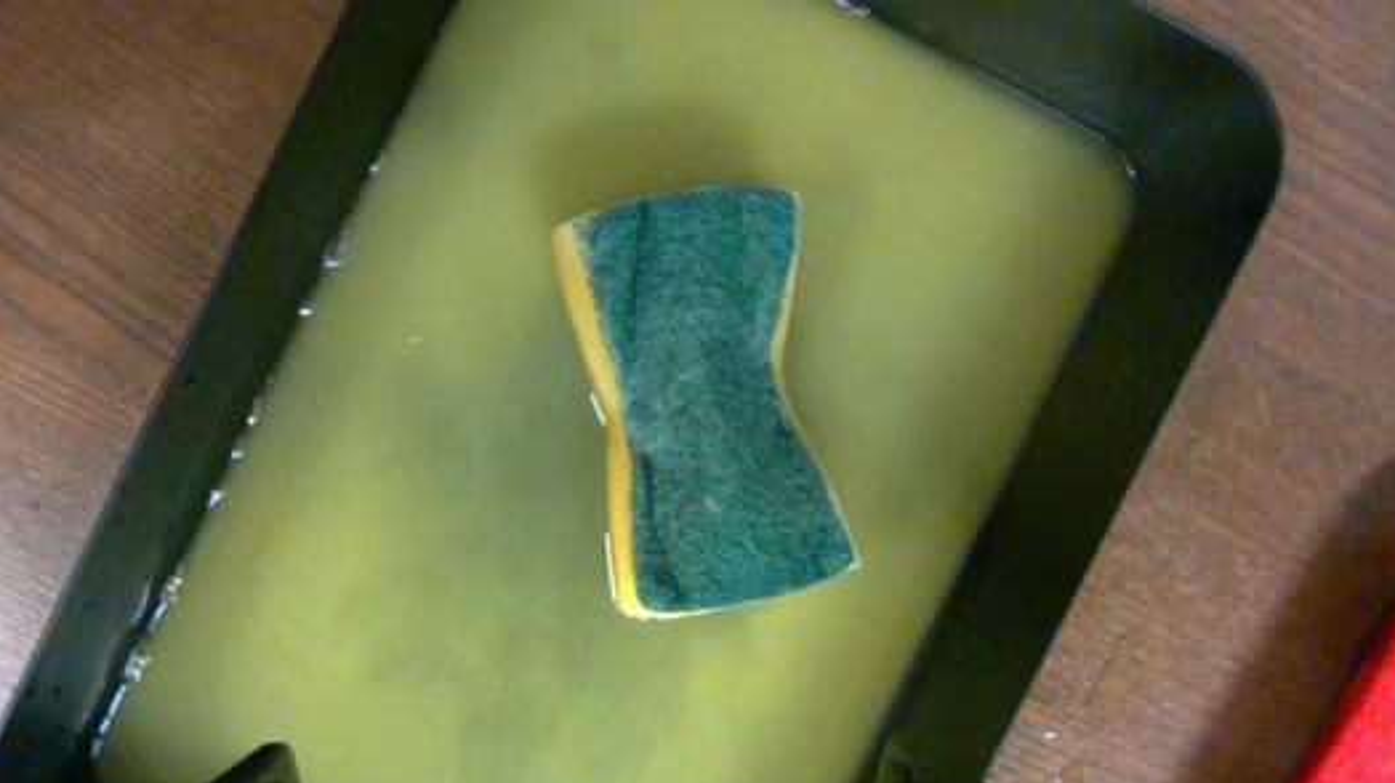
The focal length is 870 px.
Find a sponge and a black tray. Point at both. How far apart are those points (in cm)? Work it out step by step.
Sponge: pixel (706, 400), depth ≈ 18.6 cm
Black tray: pixel (1183, 161), depth ≈ 19.9 cm
Offset in the image plane ≈ 12.7 cm
Depth offset = 19.9 - 18.6 = 1.3 cm
Straight-line distance = sqrt(offset in the image plane^2 + depth offset^2) = sqrt(12.7^2 + 1.3^2) = 12.8 cm
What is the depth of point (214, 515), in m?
0.207
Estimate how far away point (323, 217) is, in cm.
19.7
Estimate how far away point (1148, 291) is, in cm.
20.0
